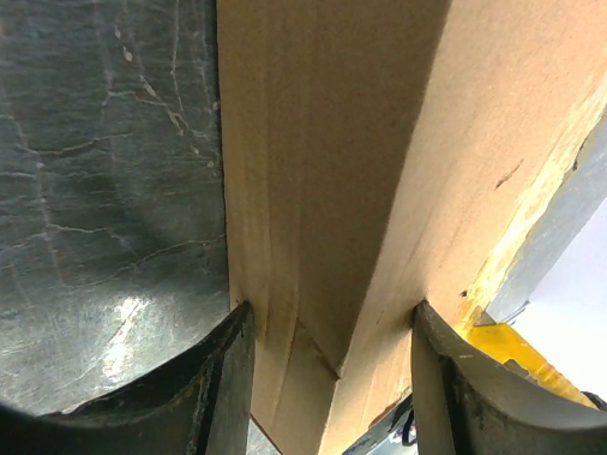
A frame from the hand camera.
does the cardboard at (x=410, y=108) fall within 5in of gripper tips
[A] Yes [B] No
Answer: A
